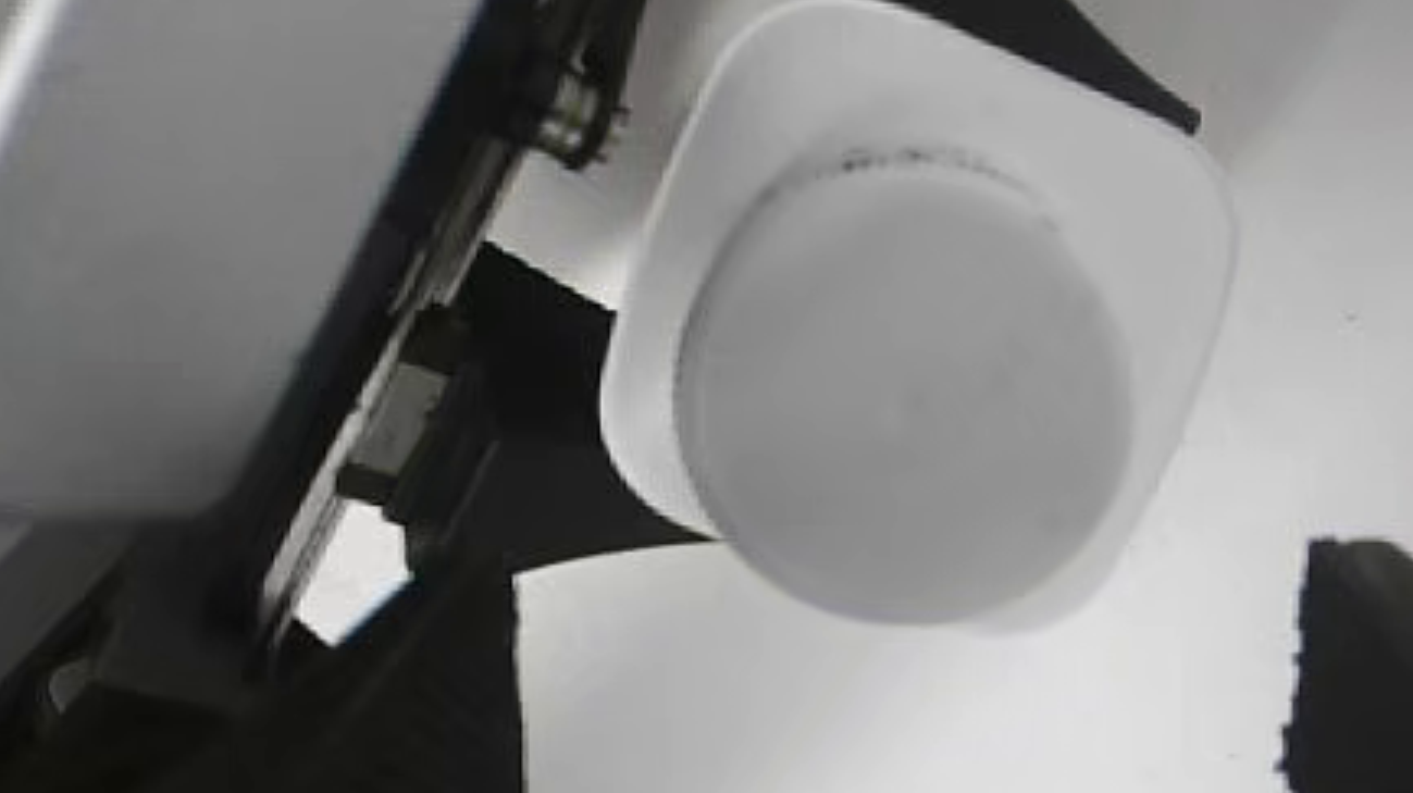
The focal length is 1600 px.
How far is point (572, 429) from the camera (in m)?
0.183
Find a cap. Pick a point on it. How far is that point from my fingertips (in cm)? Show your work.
Where the fingertips would meet: pixel (912, 664), depth ≈ 12.1 cm
Cap: pixel (902, 389), depth ≈ 14.1 cm
Ahead = object depth - fingertip depth = 14.1 - 12.1 = 2.0 cm
Right of the fingertips ≈ -0.1 cm
Down from the fingertips ≈ -2.0 cm
Total distance = √(ahead² + right² + down²) = √(2.0² + (-0.1)² + (-2.0)²) = 2.8 cm
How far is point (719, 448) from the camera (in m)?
0.143
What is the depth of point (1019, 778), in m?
0.286
